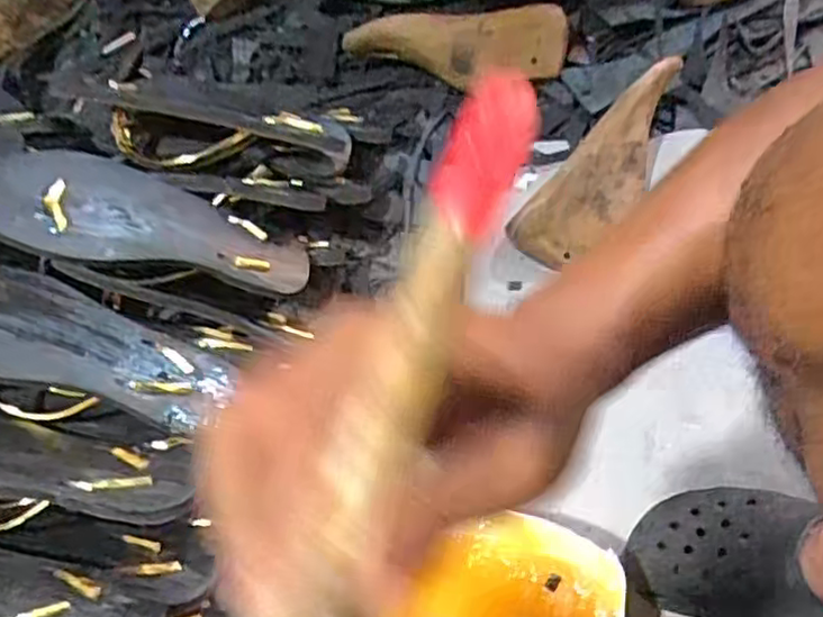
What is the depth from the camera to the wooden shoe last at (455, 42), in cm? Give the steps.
Edge pixels: (343, 49), (567, 34)
True size parallel to the image plane ≈ 24.0 cm
Size in the image = √((567 − 343)² + (49 − 34)²) = 225 px
Focal length ≈ 740 px
Depth = focal length × true size ÷ size in the image = 740 × 24.0 ÷ 225 = 78.9 cm
